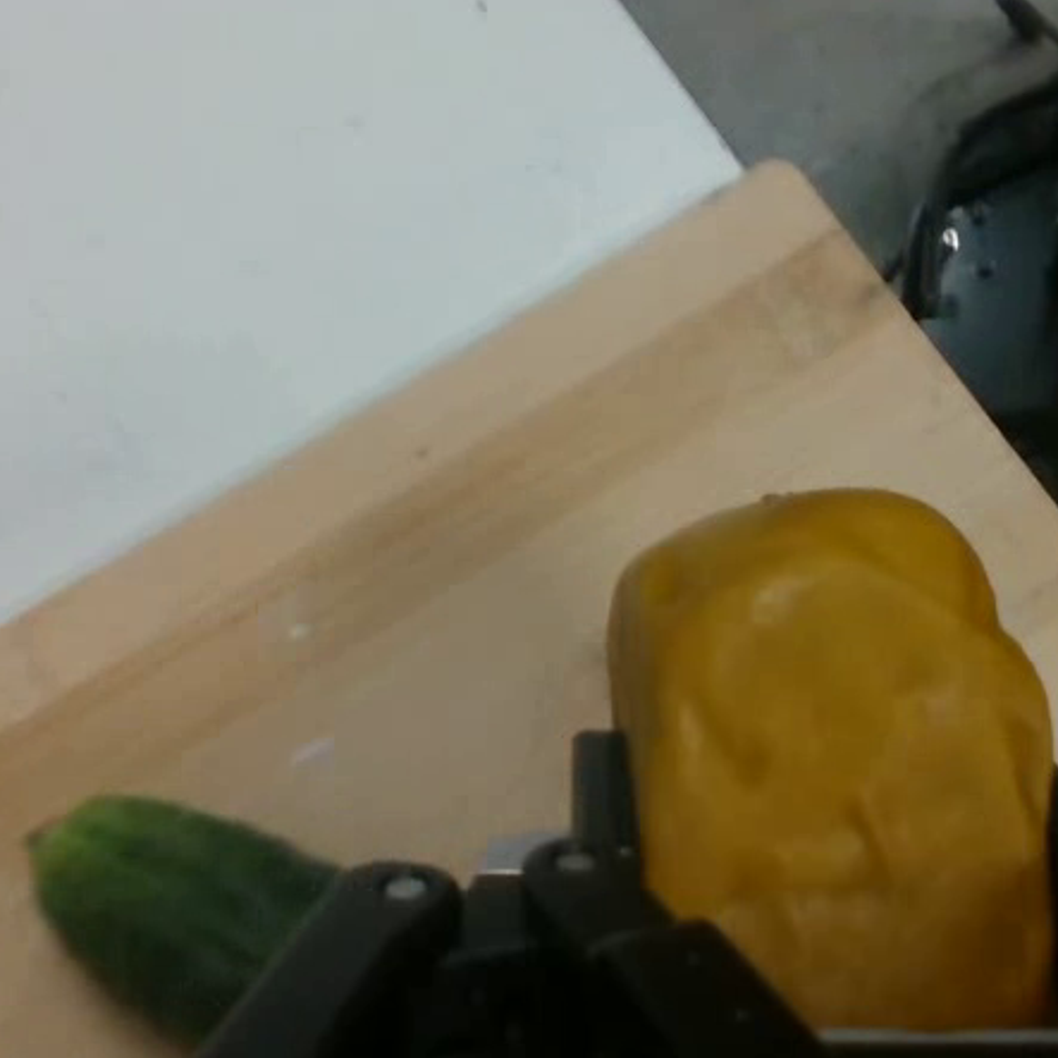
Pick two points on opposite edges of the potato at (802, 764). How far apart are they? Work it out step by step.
Actual span ≈ 4.4 cm
Edge pixels: (633, 774), (1050, 751)
Apparent span = √((1050 - 633)² + (774 - 751)²) = 418 px
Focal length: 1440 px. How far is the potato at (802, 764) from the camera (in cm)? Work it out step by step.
Distance = focal length · actual span / apparent span = 1440 · 4.4 / 418 = 15.2 cm
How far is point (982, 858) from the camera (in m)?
0.147
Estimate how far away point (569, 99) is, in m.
0.356
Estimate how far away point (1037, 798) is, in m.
0.152
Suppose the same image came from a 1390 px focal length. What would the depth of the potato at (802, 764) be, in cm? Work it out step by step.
Distance = focal length · actual span / apparent span = 1390 · 4.4 / 418 = 14.6 cm
